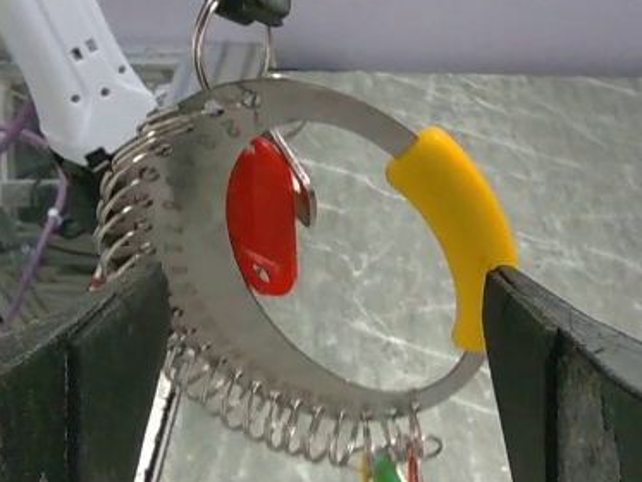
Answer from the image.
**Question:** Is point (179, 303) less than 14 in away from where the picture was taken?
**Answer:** Yes

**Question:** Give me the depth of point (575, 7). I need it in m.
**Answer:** Seen from the camera, point (575, 7) lies at a depth of 0.658 m.

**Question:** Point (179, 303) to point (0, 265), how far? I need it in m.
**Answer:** A string stretched from point (179, 303) to point (0, 265) would measure 1.052 m.

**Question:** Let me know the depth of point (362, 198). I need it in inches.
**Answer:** Along the camera's viewing axis, point (362, 198) is 23.6 in out.

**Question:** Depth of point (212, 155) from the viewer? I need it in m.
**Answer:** From the viewpoint of this photo, point (212, 155) is 0.145 m away.

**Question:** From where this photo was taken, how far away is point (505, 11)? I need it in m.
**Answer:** The range from the camera to point (505, 11) is 0.671 m.

